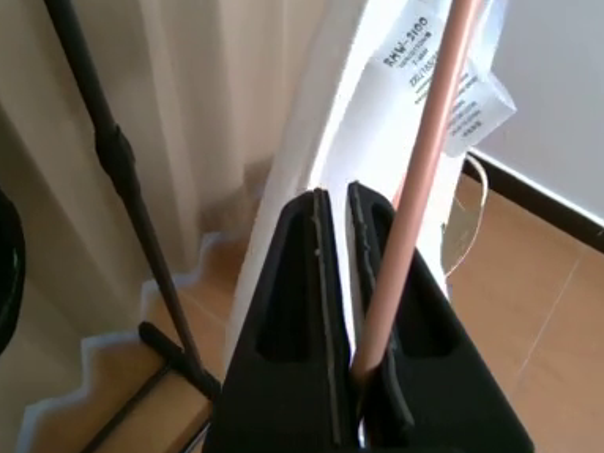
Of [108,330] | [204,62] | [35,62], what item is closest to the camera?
[35,62]

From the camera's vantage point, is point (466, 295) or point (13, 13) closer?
point (13, 13)

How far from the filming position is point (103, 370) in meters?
1.21

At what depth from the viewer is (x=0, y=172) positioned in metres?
0.66

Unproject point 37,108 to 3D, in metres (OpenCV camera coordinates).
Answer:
(-0.341, -0.153, 0.653)

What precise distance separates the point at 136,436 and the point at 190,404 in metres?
0.13

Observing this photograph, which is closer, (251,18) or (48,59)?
(48,59)

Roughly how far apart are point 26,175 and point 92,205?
0.531ft

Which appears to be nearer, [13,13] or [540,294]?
[13,13]

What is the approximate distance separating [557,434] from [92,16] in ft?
3.99

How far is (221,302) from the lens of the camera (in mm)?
1304

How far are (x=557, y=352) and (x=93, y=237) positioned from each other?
1088 mm

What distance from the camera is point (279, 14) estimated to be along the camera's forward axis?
3.130 feet

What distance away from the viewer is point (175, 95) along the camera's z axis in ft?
2.79

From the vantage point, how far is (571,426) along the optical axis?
1.15 metres

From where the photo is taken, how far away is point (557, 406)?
117.3 centimetres

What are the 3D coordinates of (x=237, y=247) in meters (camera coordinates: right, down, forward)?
(-0.180, 0.056, 1.426)

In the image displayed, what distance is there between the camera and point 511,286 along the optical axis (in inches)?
52.87

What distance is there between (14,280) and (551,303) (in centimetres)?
122.3

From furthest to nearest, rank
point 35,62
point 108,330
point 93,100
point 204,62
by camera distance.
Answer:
point 108,330 → point 204,62 → point 35,62 → point 93,100

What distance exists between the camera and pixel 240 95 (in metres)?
1.00

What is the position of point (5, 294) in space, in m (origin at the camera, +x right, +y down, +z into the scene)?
(-0.337, 0.077, 0.574)

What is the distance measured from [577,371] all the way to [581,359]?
35 millimetres
